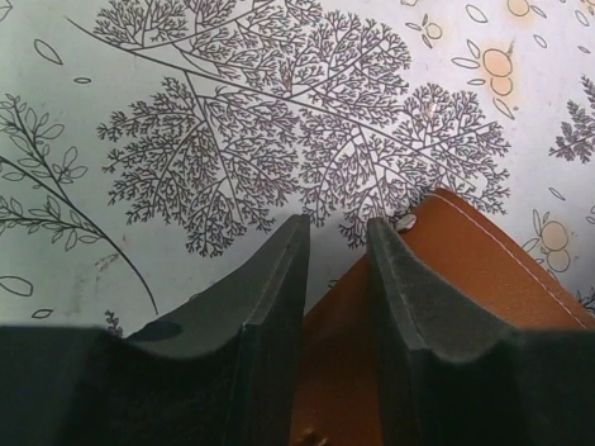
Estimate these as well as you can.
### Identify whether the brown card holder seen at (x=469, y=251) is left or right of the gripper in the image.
Right

